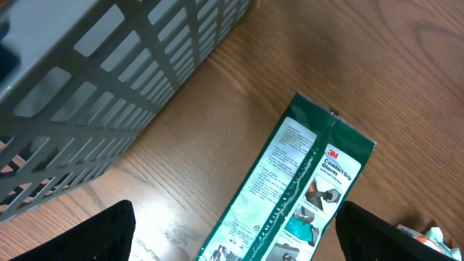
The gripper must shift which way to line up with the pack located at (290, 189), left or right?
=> right
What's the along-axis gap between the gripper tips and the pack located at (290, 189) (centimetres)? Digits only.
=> 18.6
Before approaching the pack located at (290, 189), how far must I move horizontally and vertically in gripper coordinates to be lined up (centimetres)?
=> right: 7.8; down: 14.3
